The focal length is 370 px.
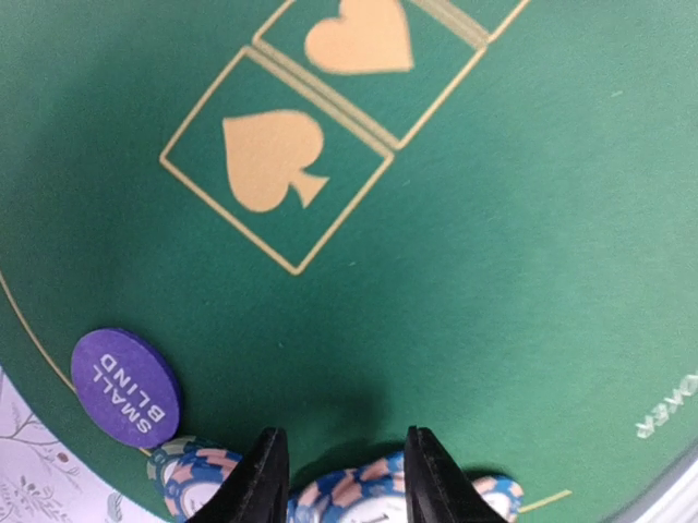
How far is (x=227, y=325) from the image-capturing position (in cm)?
10.7

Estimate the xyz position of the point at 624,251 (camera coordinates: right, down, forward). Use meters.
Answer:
(0.094, -0.002, 0.101)

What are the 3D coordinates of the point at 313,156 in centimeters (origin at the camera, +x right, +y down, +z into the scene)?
(-0.9, -2.7, 10.0)

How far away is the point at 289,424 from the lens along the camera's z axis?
4.35 inches

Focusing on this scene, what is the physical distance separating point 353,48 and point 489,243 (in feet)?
0.224

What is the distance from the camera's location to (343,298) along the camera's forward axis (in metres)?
0.105

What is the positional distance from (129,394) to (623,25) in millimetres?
218

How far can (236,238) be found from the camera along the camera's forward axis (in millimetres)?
103

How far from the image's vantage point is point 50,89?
0.318ft

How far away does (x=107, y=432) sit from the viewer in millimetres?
110

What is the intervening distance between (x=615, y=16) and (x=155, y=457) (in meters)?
0.229

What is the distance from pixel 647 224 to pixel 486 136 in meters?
0.068

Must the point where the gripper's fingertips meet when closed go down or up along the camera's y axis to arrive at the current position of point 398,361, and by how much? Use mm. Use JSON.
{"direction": "up", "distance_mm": 21}

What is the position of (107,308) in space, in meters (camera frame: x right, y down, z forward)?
(-0.080, 0.018, 0.107)

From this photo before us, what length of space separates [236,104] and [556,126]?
0.315 ft

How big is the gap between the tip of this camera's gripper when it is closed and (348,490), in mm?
21

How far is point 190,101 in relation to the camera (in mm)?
98

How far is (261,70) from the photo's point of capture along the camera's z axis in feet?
0.316

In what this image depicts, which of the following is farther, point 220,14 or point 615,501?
point 615,501

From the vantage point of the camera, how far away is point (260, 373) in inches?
4.27

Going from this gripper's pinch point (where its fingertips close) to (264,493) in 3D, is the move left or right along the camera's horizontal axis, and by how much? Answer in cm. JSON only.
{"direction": "left", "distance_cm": 1.8}

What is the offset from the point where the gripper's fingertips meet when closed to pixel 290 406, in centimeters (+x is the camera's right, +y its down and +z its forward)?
(-1.8, -0.4, 1.6)

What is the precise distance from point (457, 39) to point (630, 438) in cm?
16.5

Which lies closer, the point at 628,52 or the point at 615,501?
the point at 628,52
